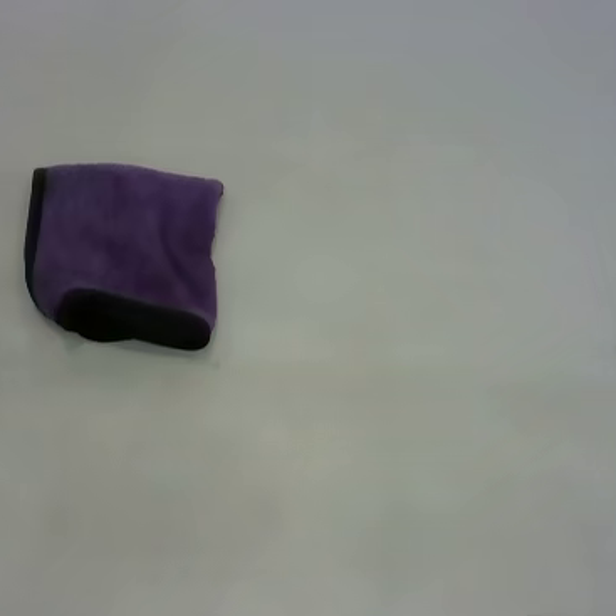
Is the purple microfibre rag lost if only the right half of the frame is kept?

yes

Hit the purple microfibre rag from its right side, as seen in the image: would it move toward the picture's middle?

no

